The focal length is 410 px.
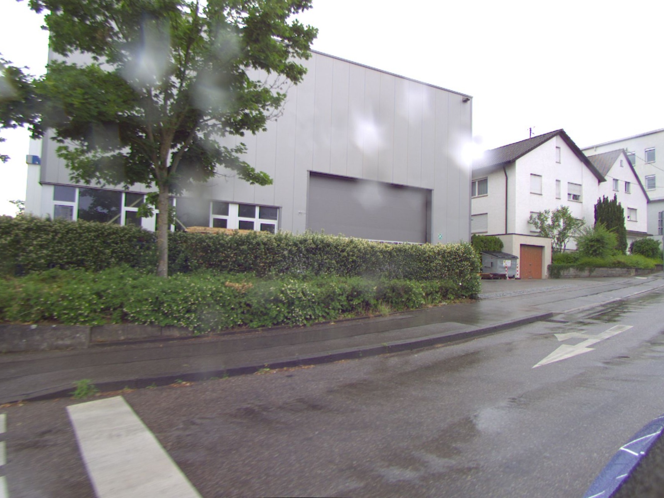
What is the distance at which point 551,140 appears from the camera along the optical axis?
32348 mm

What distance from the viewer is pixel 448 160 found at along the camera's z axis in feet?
82.0

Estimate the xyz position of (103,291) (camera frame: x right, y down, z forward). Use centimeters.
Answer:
(-379, 67, 659)

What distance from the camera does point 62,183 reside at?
15.3 meters

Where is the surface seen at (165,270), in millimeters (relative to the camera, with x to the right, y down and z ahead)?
(-3359, 419, 8115)

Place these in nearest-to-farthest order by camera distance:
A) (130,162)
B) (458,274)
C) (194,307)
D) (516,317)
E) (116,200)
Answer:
(194,307) < (130,162) < (516,317) < (458,274) < (116,200)

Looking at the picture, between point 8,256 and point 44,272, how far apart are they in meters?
1.16

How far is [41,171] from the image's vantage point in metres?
14.9

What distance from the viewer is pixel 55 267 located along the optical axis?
757 cm

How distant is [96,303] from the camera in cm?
632

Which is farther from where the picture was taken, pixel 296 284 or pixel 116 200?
pixel 116 200

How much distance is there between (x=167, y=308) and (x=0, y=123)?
15.5ft

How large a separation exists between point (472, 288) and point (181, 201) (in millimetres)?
12270

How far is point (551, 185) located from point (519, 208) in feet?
13.2

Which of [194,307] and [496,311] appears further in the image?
[496,311]

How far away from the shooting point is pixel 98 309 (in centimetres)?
644

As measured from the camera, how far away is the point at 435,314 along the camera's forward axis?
10.5m

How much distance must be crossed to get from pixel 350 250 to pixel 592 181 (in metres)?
32.6

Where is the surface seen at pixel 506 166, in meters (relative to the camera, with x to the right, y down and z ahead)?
(12.72, -5.83, 31.03)

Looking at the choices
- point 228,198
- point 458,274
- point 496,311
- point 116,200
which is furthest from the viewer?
point 228,198

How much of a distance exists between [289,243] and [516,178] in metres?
25.7

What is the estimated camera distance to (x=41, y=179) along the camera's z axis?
14.9 m
